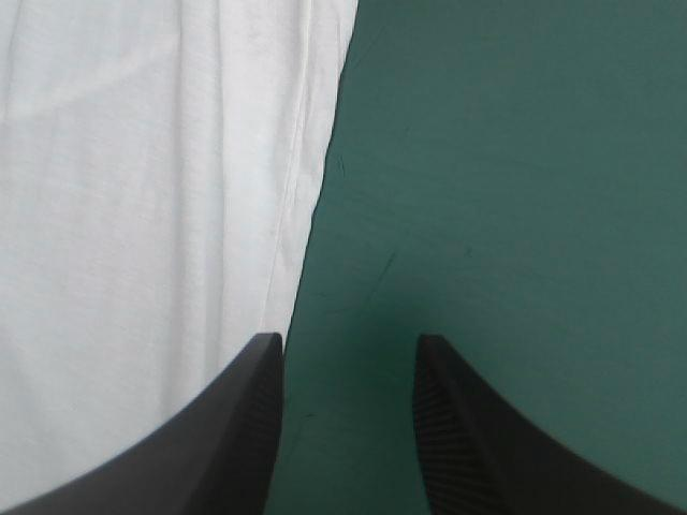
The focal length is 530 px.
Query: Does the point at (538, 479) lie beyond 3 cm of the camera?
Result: Yes
